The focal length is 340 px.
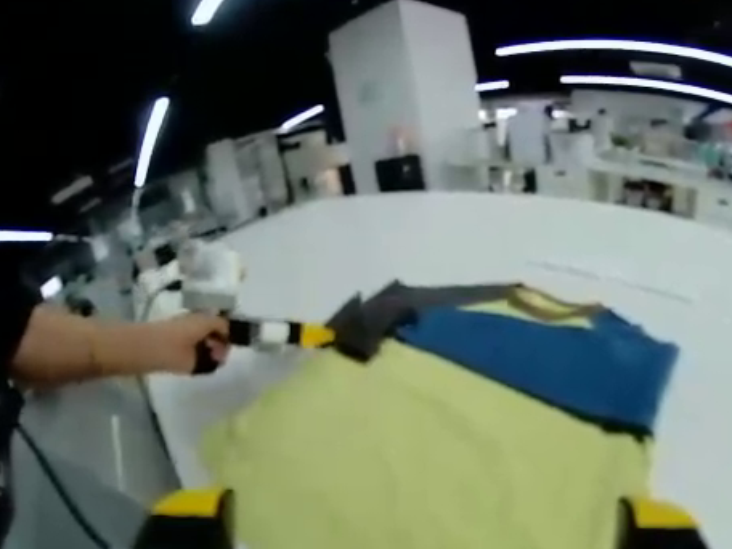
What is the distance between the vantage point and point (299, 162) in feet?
19.518

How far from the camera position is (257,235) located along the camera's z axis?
4.615 ft

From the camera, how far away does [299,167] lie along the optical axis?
596.6 centimetres

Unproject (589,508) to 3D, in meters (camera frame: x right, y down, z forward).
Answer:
(0.140, 0.144, 0.141)

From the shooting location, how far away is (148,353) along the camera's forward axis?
10.99 inches

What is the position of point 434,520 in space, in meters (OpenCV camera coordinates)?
(0.040, 0.158, 0.173)

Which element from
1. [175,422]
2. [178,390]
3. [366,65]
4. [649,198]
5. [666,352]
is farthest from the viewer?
[649,198]

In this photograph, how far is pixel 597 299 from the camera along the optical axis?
377 mm

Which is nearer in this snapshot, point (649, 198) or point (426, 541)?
point (426, 541)

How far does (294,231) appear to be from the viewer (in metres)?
1.213

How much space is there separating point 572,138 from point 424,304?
2.266 metres

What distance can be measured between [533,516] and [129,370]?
1.209ft

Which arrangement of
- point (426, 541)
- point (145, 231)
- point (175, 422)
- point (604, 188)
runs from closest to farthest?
1. point (426, 541)
2. point (175, 422)
3. point (604, 188)
4. point (145, 231)

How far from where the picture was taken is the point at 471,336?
0.352 m

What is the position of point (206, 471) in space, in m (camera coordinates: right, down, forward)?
(-0.163, 0.176, 0.261)

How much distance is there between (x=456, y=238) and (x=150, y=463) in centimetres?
68.7

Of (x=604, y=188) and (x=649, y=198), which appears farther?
(x=649, y=198)

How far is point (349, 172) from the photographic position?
3.659 meters

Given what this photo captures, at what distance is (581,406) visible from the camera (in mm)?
219

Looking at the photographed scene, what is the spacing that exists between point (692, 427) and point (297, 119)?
651.6 centimetres

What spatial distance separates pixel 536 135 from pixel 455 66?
1.330 meters

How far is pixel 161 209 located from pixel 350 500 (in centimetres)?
597.8

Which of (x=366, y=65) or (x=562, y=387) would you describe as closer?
(x=562, y=387)
